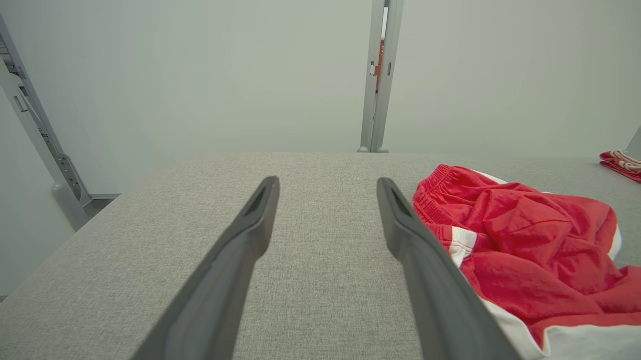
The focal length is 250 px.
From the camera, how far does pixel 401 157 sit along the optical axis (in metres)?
0.450

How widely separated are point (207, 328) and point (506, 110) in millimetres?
955

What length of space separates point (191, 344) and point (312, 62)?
0.713 metres

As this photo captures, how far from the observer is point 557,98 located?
29.07 inches

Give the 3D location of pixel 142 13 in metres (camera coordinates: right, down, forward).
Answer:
(-0.448, -0.401, 0.599)

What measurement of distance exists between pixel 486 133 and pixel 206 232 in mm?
869

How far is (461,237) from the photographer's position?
19.7 cm

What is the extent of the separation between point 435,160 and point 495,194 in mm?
182

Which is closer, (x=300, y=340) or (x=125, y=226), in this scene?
(x=300, y=340)

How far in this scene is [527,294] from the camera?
18.1cm

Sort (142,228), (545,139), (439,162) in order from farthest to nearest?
(545,139), (439,162), (142,228)

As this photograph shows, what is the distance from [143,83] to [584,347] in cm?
93.6

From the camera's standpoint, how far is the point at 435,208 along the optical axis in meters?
0.252

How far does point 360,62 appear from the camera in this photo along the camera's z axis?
68.1 cm

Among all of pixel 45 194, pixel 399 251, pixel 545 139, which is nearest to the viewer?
pixel 399 251

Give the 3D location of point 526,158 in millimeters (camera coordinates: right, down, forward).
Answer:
(403, -25, 469)

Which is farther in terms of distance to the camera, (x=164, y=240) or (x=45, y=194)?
(x=45, y=194)

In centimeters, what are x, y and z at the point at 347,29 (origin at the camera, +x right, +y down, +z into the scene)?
(7.2, -37.4, 64.1)

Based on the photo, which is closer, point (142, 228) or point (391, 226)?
point (391, 226)

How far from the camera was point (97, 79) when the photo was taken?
0.666 m

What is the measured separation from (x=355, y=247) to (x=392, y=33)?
617 mm

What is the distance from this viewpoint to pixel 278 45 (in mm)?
651

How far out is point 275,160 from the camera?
44.1 centimetres
